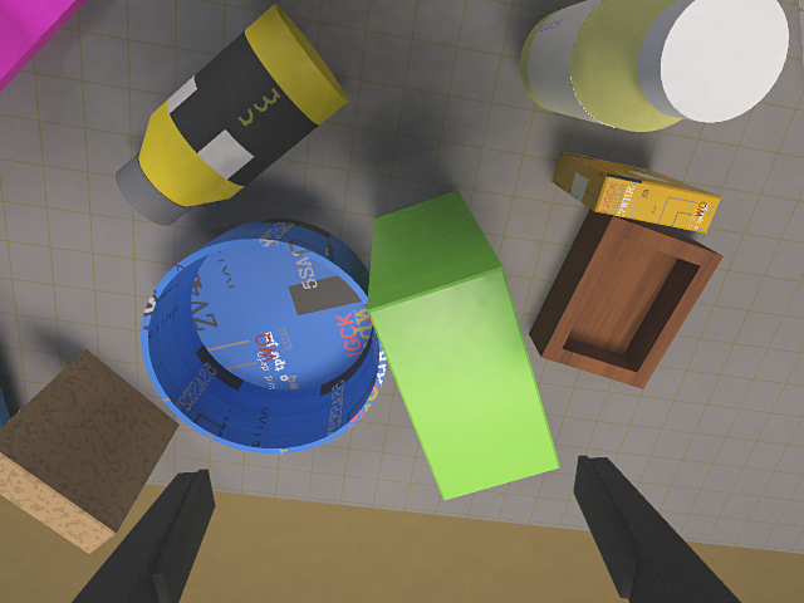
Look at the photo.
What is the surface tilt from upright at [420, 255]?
0 degrees

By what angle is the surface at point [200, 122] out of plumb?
75 degrees

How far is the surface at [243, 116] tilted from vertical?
84 degrees

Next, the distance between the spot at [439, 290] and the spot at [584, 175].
10.0 centimeters

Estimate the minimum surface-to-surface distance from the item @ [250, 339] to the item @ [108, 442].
4.1 centimeters

